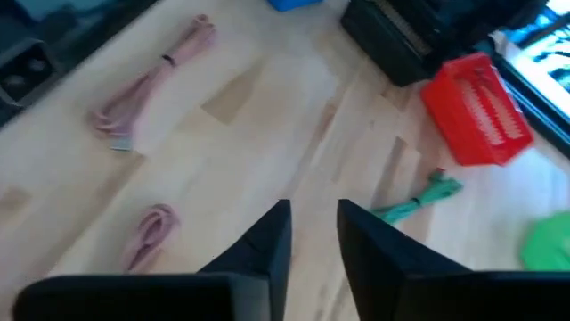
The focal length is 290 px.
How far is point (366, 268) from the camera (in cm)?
7.6
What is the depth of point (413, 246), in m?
0.068
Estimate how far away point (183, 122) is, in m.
0.277
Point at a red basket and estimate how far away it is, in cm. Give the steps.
Position in the image: (476, 141)
Edge pixels: (447, 62), (504, 164)
Span in pixels = sqrt((504 - 447)**2 + (164 - 62)**2) = 117 px
True span ~ 15.3 cm
Distance = focal length * true span / span in pixels = 290 * 15.3 / 117 = 37.9 cm
